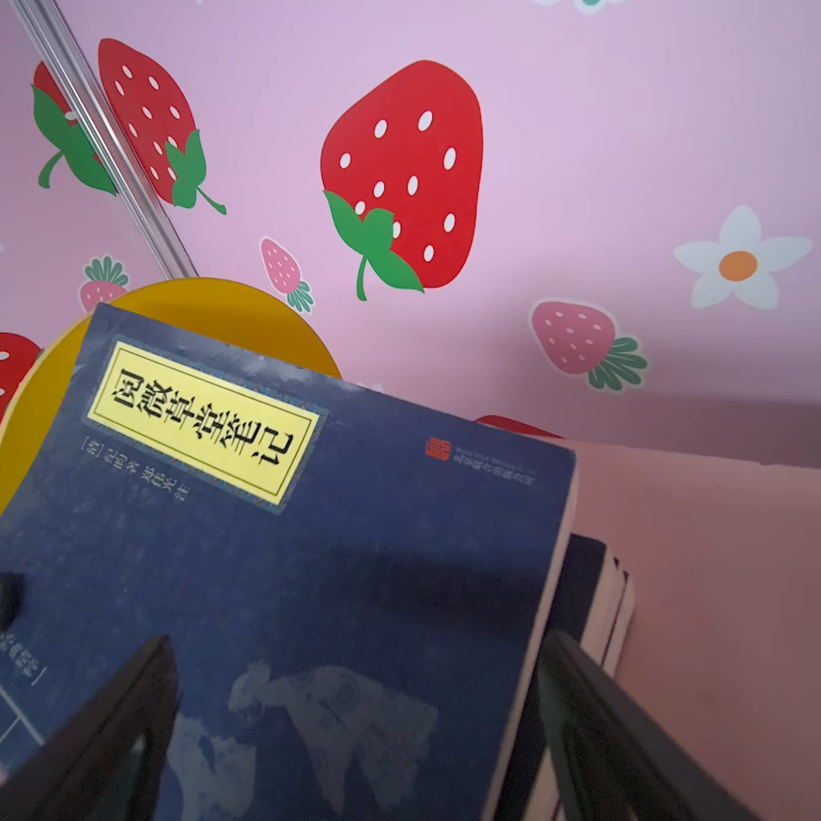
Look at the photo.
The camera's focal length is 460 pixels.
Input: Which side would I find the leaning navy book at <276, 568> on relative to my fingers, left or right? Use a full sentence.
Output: Measured against the claw, the leaning navy book at <276, 568> lies left.
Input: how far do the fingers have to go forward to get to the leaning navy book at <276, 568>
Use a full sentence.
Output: To be level with the leaning navy book at <276, 568>, the gripper must still advance 0.04 m.
